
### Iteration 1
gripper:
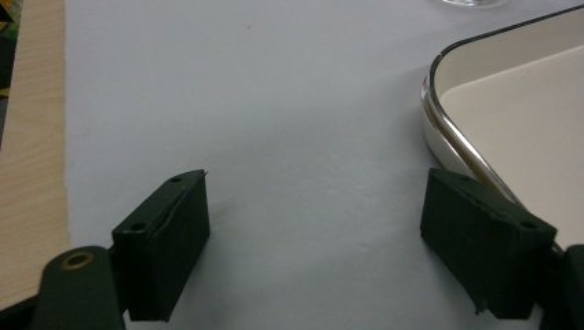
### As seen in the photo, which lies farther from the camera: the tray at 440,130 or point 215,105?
From the camera's viewpoint, the farther of the tray at 440,130 and point 215,105 is point 215,105.

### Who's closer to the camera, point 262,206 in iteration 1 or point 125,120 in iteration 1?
Between point 262,206 in iteration 1 and point 125,120 in iteration 1, the one closer to the camera is point 262,206 in iteration 1.


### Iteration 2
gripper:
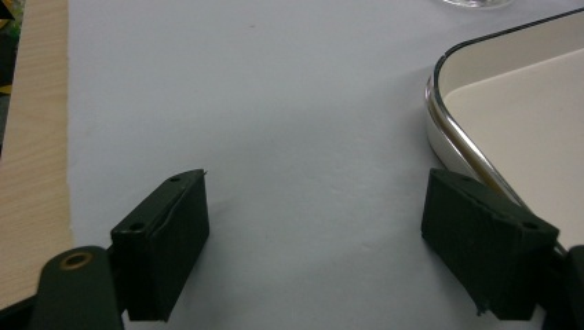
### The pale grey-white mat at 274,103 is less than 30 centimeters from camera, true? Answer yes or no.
yes


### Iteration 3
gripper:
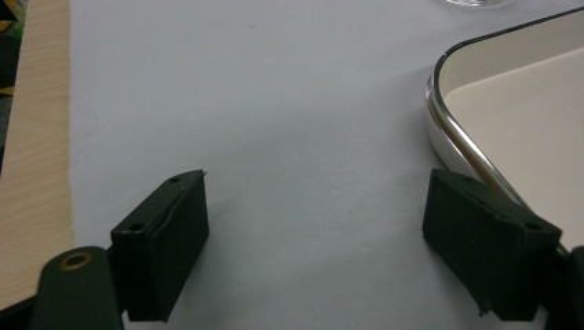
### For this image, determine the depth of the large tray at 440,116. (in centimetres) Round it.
From the viewpoint of this photo, the large tray at 440,116 is 11 centimeters away.

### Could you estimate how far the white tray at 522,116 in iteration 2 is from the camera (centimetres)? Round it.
Looking through the camera, the white tray at 522,116 in iteration 2 is about 13 centimeters away.


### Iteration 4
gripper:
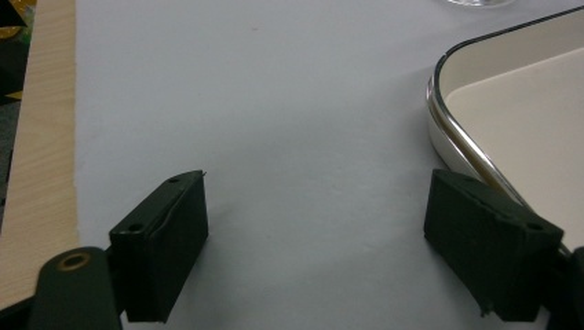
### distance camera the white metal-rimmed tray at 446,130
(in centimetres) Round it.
The depth of the white metal-rimmed tray at 446,130 is 11 centimeters.

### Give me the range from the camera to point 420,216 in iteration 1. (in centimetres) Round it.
The camera's distance to point 420,216 in iteration 1 comes out to 11 centimeters.

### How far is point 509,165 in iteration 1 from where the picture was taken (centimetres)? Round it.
Looking through the camera, point 509,165 in iteration 1 is about 12 centimeters away.


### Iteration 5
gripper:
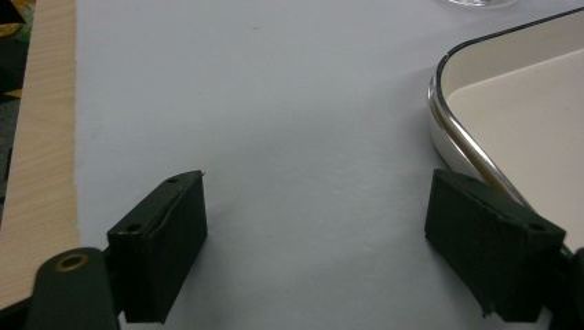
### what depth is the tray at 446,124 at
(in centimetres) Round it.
From where the picture was taken, the tray at 446,124 is about 10 centimeters away.

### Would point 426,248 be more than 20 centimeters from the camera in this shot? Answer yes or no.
no

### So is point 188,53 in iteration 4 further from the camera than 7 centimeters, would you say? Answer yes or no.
yes

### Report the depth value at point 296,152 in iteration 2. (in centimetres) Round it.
Point 296,152 in iteration 2 is at a depth of 13 centimeters.

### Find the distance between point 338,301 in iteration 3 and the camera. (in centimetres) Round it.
Seen from the camera, point 338,301 in iteration 3 lies at a depth of 10 centimeters.

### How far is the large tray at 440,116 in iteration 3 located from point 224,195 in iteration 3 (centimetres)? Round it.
The Euclidean distance from the large tray at 440,116 in iteration 3 to point 224,195 in iteration 3 measures 9 centimeters.

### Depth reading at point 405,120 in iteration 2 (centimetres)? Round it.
From the lens, point 405,120 in iteration 2 is about 14 centimeters away.

